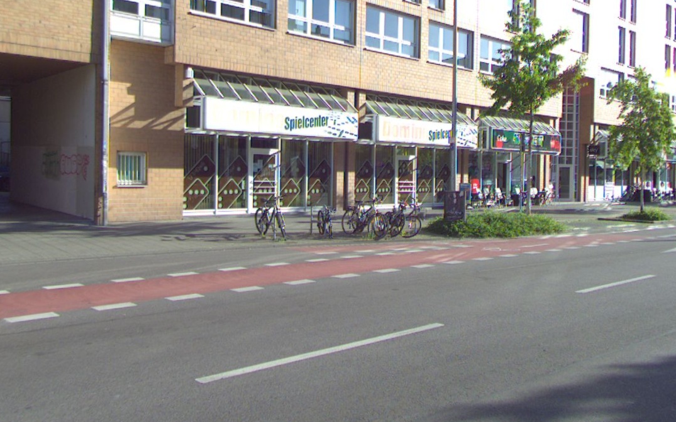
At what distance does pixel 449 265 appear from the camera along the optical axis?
1131 centimetres

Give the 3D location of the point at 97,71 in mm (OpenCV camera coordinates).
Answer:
(-6724, -3736, 16836)

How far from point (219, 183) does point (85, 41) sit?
635cm

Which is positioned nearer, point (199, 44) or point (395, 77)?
point (199, 44)

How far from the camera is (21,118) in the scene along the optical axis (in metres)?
21.7

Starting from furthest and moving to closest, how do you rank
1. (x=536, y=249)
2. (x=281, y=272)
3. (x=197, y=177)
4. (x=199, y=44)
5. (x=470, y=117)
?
(x=470, y=117) → (x=197, y=177) → (x=199, y=44) → (x=536, y=249) → (x=281, y=272)

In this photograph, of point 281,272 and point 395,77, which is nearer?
point 281,272

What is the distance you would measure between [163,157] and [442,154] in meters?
14.5

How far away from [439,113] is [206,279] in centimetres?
2075

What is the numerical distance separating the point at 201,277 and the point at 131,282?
1.04m

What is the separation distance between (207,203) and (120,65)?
521 centimetres

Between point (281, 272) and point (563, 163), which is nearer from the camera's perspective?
point (281, 272)

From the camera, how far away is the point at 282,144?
22.7 metres

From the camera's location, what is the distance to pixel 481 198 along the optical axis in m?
31.3

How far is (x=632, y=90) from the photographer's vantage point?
28.4m

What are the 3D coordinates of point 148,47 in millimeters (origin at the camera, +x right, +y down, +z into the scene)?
(-5753, -4784, 18428)

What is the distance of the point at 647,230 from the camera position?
21048mm

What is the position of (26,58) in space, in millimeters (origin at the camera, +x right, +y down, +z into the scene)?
(-8659, -4083, 16622)

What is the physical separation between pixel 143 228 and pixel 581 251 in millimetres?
10697

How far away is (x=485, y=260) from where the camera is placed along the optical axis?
40.0ft

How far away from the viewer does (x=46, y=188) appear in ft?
65.3

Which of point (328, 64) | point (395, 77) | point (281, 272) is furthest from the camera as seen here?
point (395, 77)

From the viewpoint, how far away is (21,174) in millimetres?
21836
